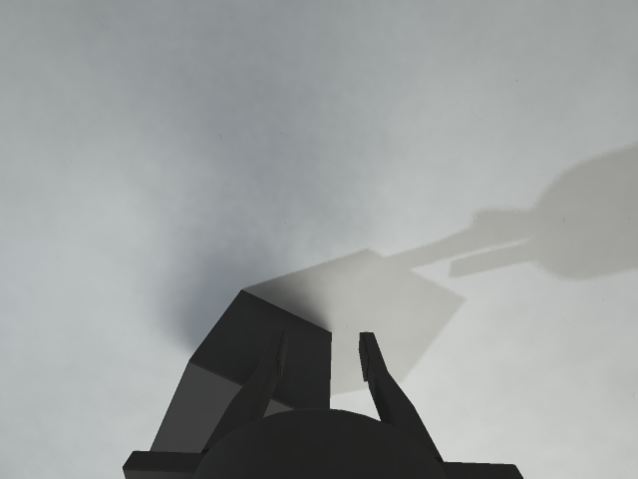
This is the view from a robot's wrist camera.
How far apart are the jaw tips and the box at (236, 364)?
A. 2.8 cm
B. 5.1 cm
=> B
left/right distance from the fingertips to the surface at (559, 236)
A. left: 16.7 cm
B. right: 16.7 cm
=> B
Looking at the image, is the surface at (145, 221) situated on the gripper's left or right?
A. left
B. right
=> A
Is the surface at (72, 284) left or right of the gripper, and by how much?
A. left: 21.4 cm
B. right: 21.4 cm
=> A
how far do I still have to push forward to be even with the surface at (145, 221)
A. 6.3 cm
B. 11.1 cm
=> A
